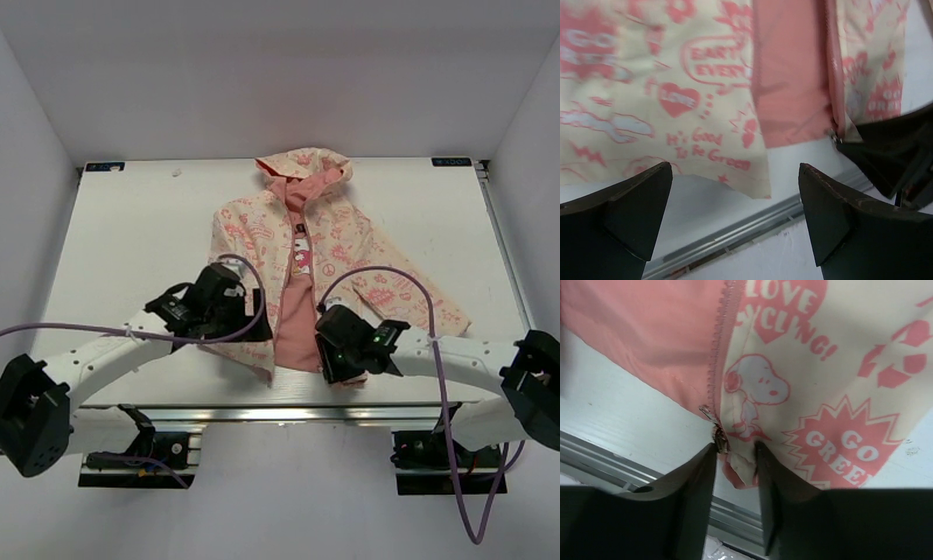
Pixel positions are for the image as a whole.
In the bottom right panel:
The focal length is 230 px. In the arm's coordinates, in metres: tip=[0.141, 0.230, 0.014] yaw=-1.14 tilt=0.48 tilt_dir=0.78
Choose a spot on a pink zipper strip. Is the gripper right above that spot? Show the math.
Pink zipper strip: pixel (720, 344)
Spot straight below the gripper: (737, 448)
Gap right in the picture: about -0.006 m
Gap up in the picture: about 0.066 m
Picture right, in the arm's axes = (cos(yaw), sin(yaw)) = (cos(-1.14), sin(-1.14)) = (0.418, -0.909)
Picture up, in the arm's axes = (-sin(yaw), cos(yaw)) = (0.909, 0.418)
Move = gap right * picture right + gap up * picture up = -0.006 * (0.418, -0.909) + 0.066 * (0.909, 0.418) = (0.057, 0.033) m
Target = tip + move = (0.141, 0.230) + (0.057, 0.033) = (0.198, 0.263) m
Distance to move = sqrt(0.057^2 + 0.033^2) = 0.066 m
Lined up (within 0.02 m)? 0.066 >= 0.02, so no
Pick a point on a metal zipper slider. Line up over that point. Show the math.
Metal zipper slider: pixel (717, 437)
Spot straight below the gripper: (737, 448)
Gap right in the picture: about -0.010 m
Gap up in the picture: about 0.012 m
Picture right, in the arm's axes = (cos(yaw), sin(yaw)) = (cos(-1.14), sin(-1.14)) = (0.418, -0.909)
Picture up, in the arm's axes = (-sin(yaw), cos(yaw)) = (0.909, 0.418)
Move = gap right * picture right + gap up * picture up = -0.010 * (0.418, -0.909) + 0.012 * (0.909, 0.418) = (0.007, 0.014) m
Target = tip + move = (0.141, 0.230) + (0.007, 0.014) = (0.148, 0.244) m
Distance to move = sqrt(0.007^2 + 0.014^2) = 0.016 m
Lined up to begin with (within 0.02 m)? 0.016 < 0.02, so yes
